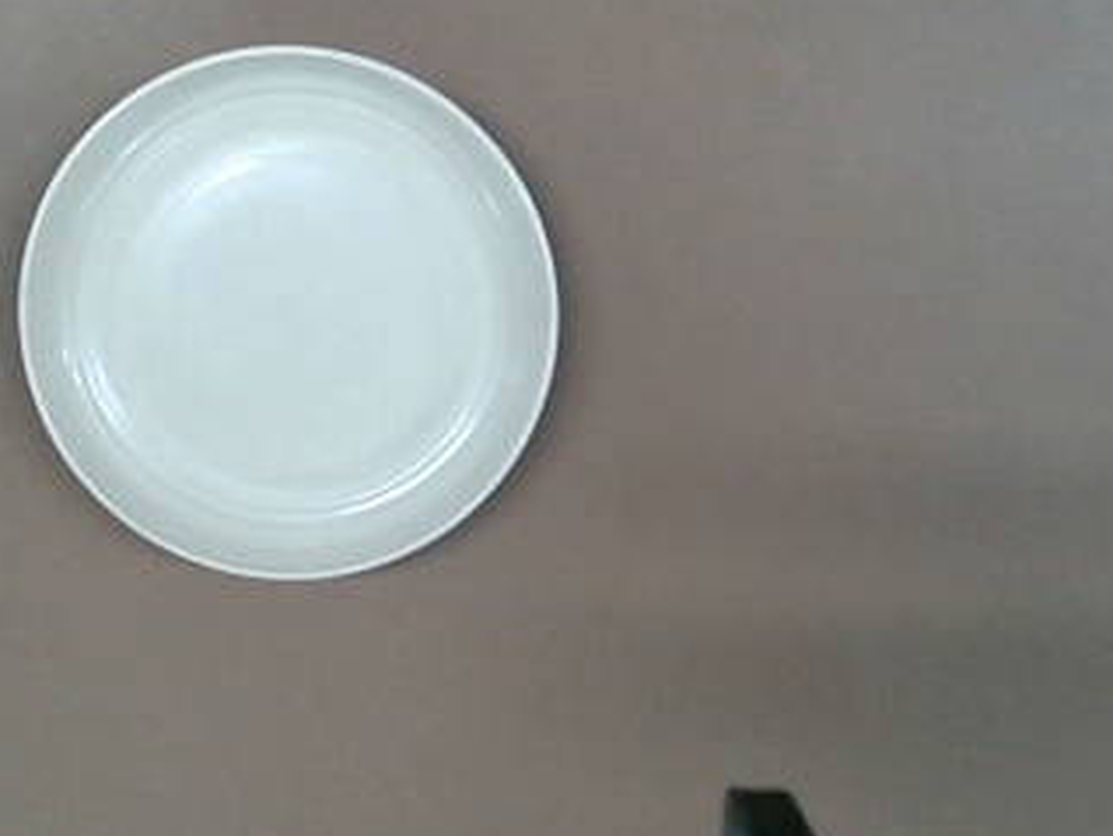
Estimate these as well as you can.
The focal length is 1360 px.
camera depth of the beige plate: 520 millimetres.
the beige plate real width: 199 millimetres.
